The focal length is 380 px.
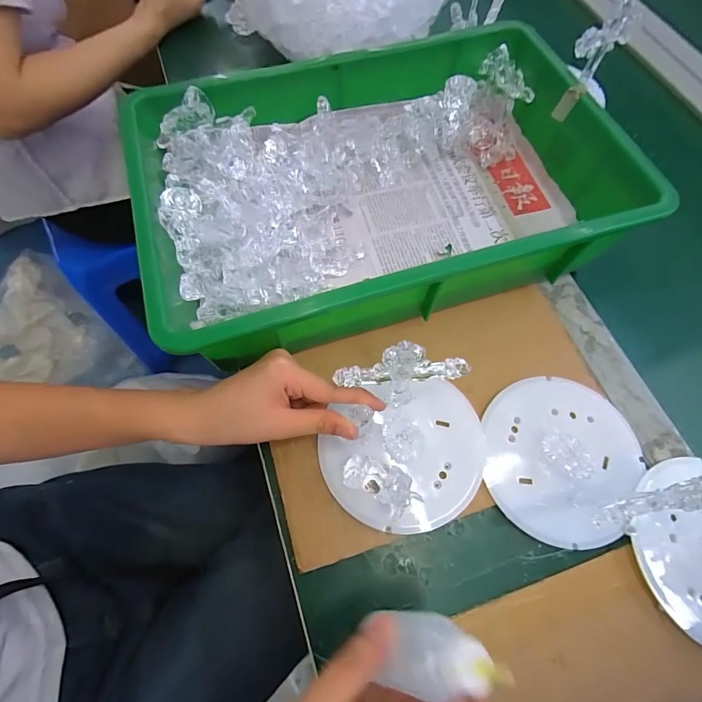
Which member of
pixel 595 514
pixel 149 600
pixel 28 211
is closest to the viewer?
pixel 595 514

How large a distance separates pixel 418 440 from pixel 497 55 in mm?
403

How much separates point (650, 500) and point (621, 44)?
48.4cm

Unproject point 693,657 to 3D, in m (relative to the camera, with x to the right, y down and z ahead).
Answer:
(0.231, 0.207, 0.254)

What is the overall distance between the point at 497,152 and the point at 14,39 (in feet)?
1.823

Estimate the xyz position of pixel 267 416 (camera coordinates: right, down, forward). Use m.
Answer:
(-0.057, 0.045, 0.259)

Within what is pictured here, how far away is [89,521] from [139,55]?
595 millimetres

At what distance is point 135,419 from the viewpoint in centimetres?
26.2

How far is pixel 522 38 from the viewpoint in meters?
0.395

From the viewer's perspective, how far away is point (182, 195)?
0.323 meters

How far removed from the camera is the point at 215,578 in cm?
37.0

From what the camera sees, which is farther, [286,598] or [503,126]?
[503,126]

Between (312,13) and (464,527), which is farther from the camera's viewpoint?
(312,13)

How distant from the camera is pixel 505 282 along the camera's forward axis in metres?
0.354

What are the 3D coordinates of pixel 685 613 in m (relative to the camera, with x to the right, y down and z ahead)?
(0.233, 0.183, 0.262)

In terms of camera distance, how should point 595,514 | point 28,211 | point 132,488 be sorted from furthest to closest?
point 28,211 > point 132,488 > point 595,514

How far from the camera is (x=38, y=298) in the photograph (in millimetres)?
1085

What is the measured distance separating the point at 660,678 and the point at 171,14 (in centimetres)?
86.8

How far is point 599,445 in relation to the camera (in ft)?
1.011

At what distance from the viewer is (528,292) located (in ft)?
1.211

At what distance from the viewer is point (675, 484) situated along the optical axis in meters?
0.293

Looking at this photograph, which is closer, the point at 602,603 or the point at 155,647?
the point at 602,603

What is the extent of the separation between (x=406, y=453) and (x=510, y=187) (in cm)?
32.0
